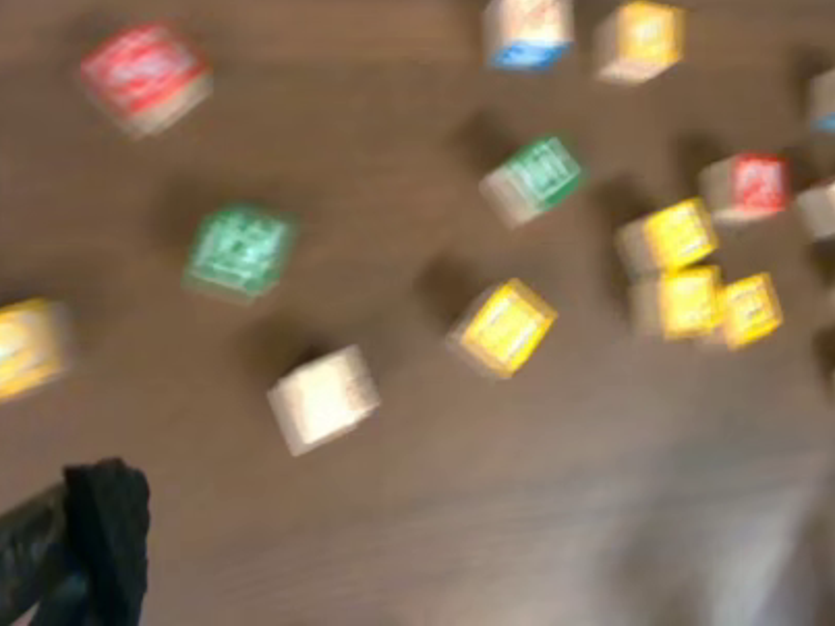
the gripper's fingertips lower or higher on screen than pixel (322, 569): higher
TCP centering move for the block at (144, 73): 14 centimeters to the left / 2 centimeters up
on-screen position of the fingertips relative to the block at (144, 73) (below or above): below
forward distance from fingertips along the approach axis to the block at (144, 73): 22 centimeters
